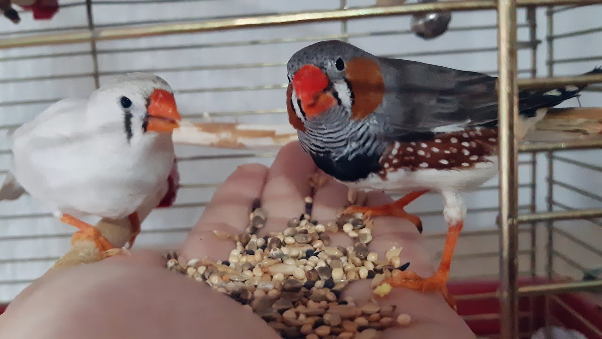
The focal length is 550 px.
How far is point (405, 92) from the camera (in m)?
0.135
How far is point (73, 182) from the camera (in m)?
0.140
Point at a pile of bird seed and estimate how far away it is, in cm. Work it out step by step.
Location: (302, 277)
Endpoints: (169, 255), (408, 317)
Apparent span = sqrt((408 - 169)**2 + (317 - 255)**2) = 247 px
Physical span ~ 6.3 cm
Depth = focal length * physical span / apparent span = 550 * 6.3 / 247 = 14.0 cm
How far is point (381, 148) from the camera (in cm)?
13.1
